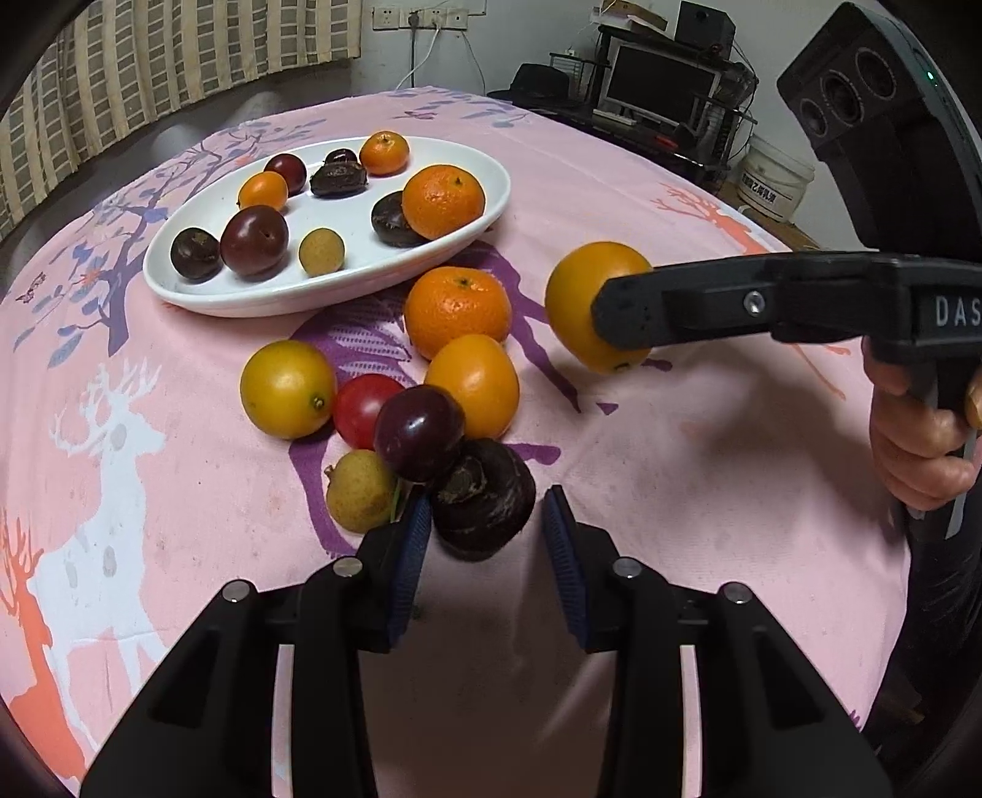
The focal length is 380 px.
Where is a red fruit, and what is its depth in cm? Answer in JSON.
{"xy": [363, 409], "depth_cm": 11.8}
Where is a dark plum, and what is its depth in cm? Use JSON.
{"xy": [418, 433], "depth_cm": 9.4}
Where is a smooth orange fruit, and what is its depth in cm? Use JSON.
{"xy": [473, 384], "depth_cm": 12.2}
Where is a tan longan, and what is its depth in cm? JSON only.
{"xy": [359, 491], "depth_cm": 10.5}
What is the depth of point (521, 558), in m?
0.118
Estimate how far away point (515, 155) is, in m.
0.328
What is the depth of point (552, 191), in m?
0.283
